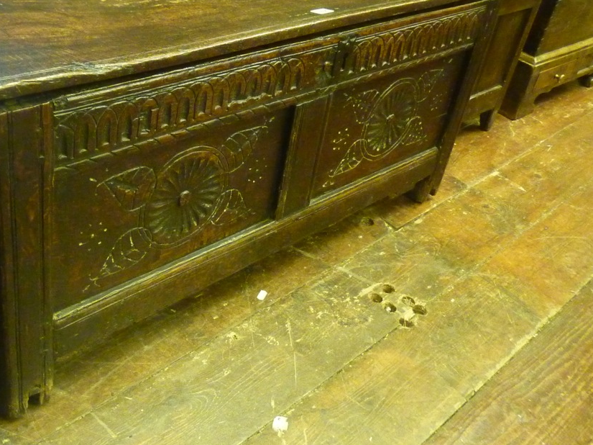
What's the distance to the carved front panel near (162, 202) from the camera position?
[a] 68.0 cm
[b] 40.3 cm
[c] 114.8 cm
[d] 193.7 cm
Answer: d
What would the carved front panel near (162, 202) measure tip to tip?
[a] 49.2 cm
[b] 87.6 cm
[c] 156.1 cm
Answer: a
